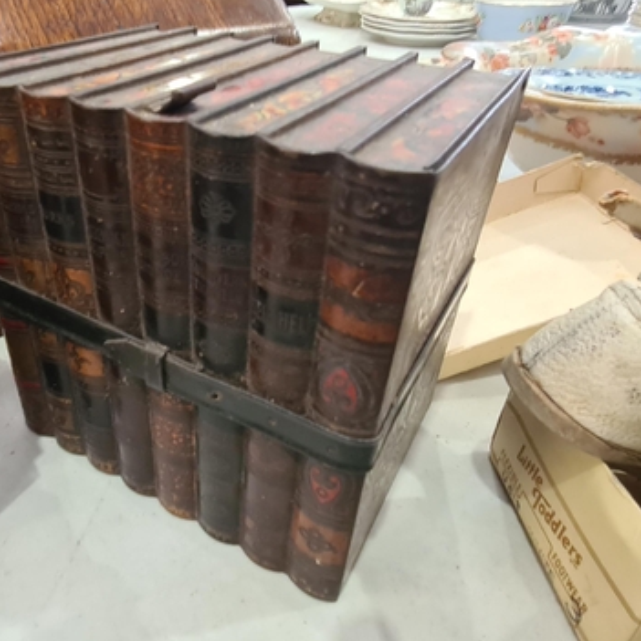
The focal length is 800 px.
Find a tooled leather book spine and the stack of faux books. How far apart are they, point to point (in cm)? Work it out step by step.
Tooled leather book spine: at (282, 331), depth ≈ 25.9 cm
Stack of faux books: at (229, 263), depth ≈ 26.0 cm
Difference in the image plane ≈ 2.8 cm
Depth difference = 26.0 − 25.9 = 0.1 cm
Straight-line distance = √(difference in the image plane² + depth difference²) = √(2.8² + 0.1²) = 2.8 cm
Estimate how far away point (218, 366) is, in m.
0.284
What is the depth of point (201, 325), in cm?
28.1
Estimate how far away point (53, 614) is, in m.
0.301
